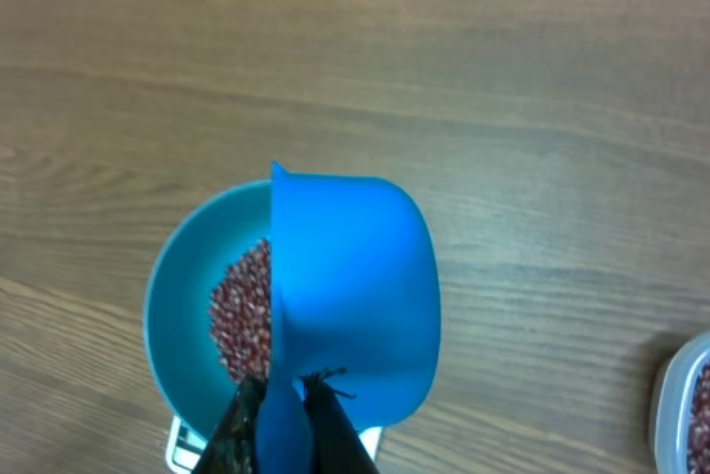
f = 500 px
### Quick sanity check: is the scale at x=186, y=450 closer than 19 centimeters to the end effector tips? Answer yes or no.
No

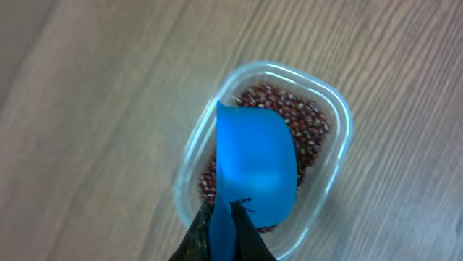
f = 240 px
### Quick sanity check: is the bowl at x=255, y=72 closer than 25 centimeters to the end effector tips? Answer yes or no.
Yes

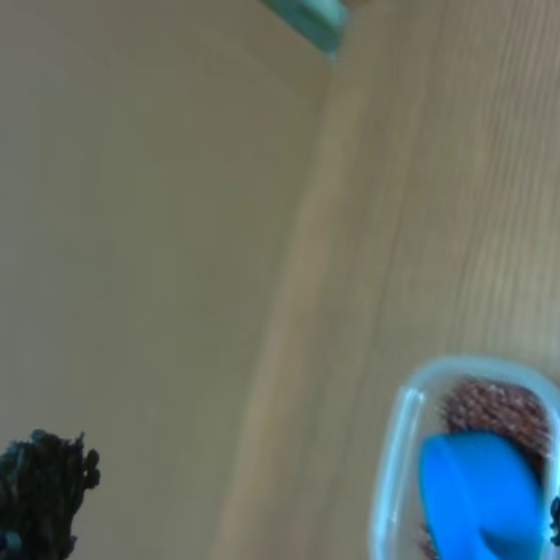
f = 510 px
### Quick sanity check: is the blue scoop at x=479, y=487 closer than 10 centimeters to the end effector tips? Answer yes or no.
No

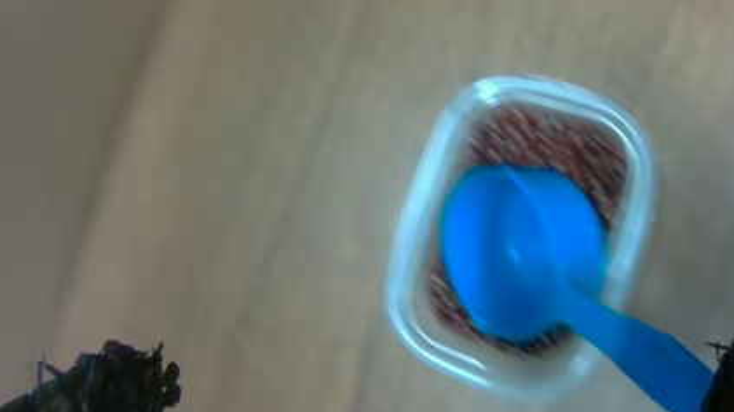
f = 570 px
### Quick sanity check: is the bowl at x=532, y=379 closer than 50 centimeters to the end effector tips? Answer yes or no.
Yes

